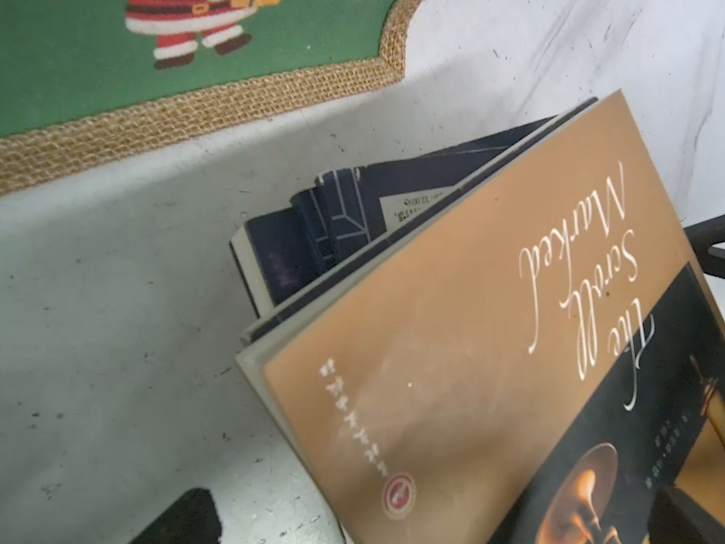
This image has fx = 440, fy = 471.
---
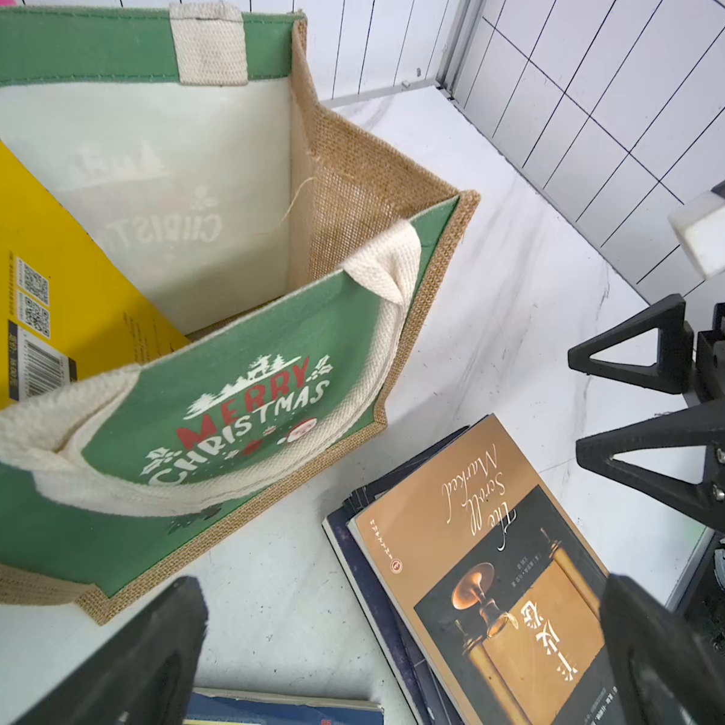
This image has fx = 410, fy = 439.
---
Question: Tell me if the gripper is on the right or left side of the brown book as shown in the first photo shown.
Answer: left

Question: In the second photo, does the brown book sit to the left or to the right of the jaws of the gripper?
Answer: right

